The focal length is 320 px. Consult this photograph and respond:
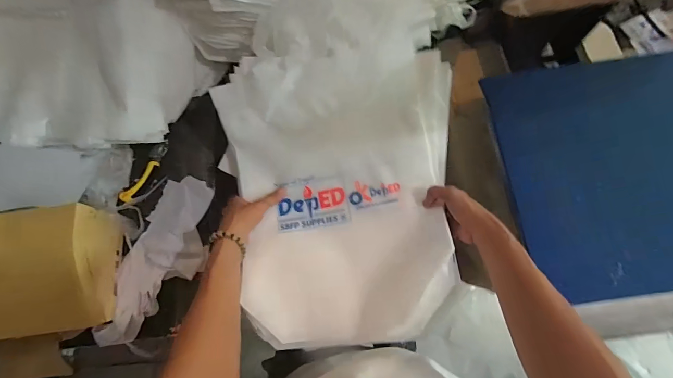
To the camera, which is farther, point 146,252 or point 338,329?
point 146,252

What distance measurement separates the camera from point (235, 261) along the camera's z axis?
465 mm

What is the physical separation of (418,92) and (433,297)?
314mm

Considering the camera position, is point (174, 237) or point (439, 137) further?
point (174, 237)

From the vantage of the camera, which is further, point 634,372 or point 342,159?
point 634,372

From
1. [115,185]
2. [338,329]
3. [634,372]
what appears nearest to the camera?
[338,329]

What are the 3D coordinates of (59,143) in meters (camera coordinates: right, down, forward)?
(-0.500, -0.082, 0.580)

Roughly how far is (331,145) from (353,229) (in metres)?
0.150

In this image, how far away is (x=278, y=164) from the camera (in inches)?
22.52

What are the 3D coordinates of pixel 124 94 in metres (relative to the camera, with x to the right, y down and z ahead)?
(-0.374, -0.167, 0.567)

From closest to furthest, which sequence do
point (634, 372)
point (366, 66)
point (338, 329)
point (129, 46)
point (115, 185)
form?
point (338, 329) → point (366, 66) → point (129, 46) → point (115, 185) → point (634, 372)

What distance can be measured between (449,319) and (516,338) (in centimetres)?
91.2

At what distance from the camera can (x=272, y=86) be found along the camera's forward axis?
531 mm

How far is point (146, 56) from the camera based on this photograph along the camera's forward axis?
1.925 ft

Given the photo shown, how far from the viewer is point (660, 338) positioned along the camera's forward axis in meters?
1.163

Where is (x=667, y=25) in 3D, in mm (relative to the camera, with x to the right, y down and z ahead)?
(740, -366, 718)

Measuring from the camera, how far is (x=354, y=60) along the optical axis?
0.517 metres

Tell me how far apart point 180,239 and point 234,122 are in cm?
25.9

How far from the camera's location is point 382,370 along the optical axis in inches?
15.63

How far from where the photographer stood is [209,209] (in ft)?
2.077

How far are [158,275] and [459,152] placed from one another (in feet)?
2.019

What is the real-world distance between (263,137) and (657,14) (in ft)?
3.049

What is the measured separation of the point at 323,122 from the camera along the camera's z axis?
0.548 m
